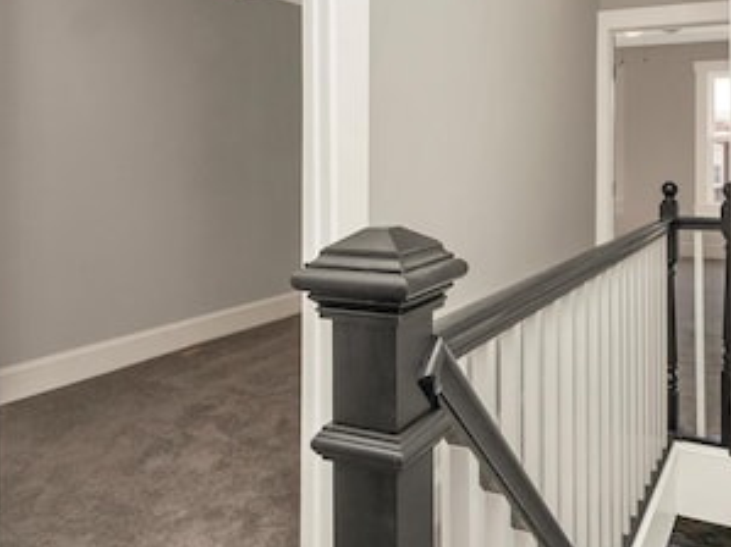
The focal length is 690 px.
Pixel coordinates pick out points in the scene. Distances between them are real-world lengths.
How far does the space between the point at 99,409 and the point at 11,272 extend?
783mm

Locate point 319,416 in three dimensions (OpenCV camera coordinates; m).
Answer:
(-0.10, 0.35, 1.90)

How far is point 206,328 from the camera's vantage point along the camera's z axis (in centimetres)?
470

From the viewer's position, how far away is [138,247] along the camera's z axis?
4.23 metres

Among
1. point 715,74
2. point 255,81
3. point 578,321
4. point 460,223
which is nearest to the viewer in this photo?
point 578,321

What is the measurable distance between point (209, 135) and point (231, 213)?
554mm

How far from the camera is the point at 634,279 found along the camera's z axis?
2308 millimetres

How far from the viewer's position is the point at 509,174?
300 centimetres

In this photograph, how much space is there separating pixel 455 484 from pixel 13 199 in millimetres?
3218

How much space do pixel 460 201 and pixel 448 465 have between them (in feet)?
5.58

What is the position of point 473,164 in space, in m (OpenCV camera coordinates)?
(0.43, -0.43, 2.63)

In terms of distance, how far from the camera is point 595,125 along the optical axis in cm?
417

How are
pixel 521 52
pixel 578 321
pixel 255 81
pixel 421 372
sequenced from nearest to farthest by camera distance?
1. pixel 421 372
2. pixel 578 321
3. pixel 521 52
4. pixel 255 81

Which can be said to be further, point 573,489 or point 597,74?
point 597,74

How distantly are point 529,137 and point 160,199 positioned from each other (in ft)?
7.50

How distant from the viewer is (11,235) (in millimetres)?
3568

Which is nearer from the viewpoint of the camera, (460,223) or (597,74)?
(460,223)

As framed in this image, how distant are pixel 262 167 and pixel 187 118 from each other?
2.46 ft

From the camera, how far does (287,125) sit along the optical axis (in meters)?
5.12

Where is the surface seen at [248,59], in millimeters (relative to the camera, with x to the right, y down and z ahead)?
(-788, -1486, 4720)

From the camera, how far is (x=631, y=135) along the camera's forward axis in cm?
825

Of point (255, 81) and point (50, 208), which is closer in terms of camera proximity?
point (50, 208)

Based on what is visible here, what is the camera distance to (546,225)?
349 centimetres
